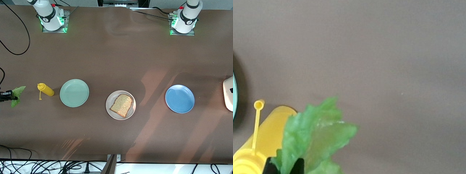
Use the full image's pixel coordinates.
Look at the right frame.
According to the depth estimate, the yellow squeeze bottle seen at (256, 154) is 29.5 cm from the camera.
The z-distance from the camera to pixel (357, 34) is 38.1 cm.
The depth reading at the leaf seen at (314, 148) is 16.4 cm.
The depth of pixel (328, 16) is 37.9 cm.
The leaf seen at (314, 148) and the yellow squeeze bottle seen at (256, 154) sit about 15.8 cm from each other.
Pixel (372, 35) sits 38.0 cm from the camera.
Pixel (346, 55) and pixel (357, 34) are 3.4 cm apart.
